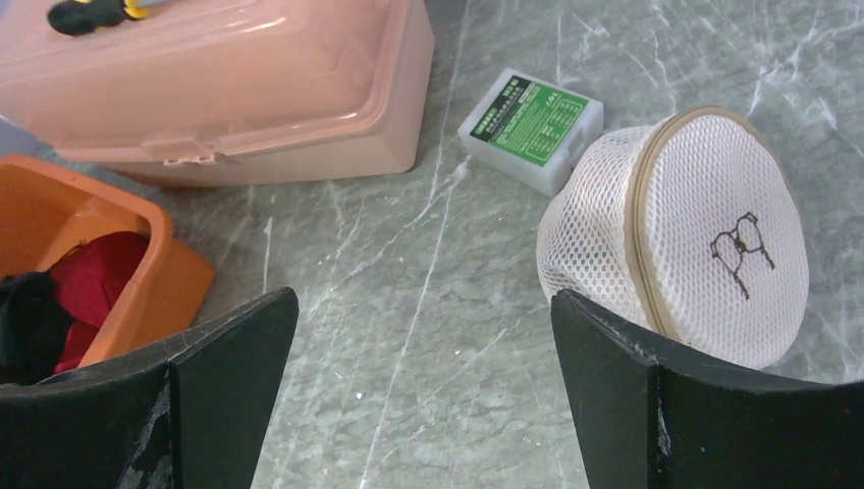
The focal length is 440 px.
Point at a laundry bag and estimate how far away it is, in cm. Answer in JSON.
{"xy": [670, 234], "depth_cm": 22.9}
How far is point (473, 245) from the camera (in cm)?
41.5
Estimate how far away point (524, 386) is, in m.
0.353
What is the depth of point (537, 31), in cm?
48.7
